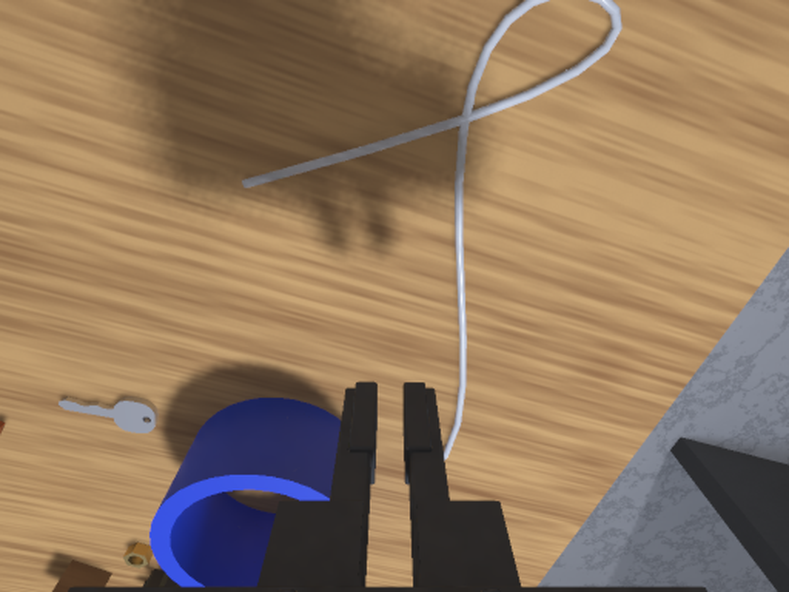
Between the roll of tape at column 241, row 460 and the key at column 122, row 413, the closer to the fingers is the roll of tape.
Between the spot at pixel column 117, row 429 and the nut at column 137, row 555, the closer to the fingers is the spot at pixel column 117, row 429.
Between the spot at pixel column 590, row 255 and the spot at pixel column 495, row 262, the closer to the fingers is the spot at pixel column 495, row 262.
